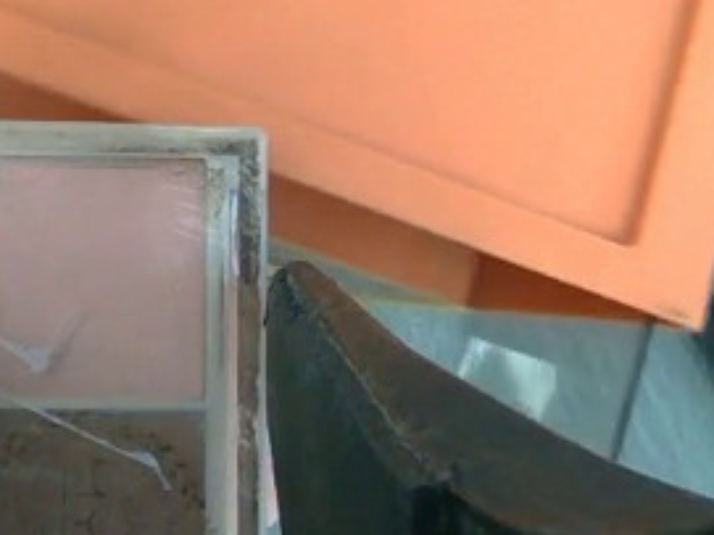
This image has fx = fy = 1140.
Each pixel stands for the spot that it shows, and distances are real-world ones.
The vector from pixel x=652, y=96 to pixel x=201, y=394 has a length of 0.083 m.
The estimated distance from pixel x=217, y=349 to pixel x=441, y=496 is 0.083 m.
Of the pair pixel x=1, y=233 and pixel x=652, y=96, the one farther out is pixel x=652, y=96.
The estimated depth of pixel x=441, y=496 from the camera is 0.076 m.
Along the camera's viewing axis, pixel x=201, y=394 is 0.156 m out.
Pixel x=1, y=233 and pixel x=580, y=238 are 0.085 m apart.
